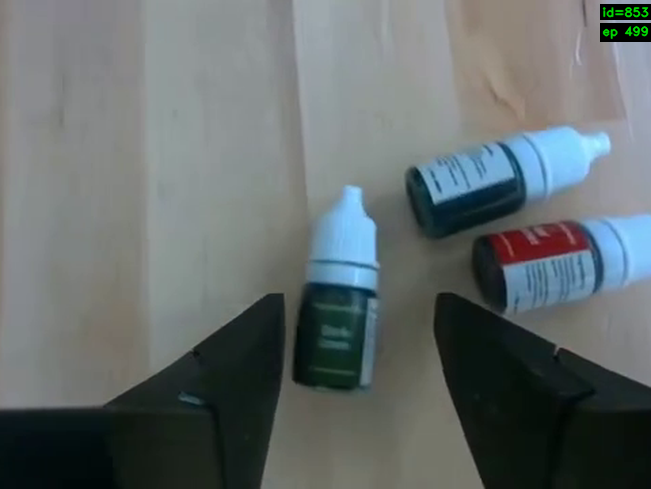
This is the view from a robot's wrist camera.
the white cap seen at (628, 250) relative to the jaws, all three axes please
It's 5.6 cm to the right, 2.0 cm up and 0.6 cm back.
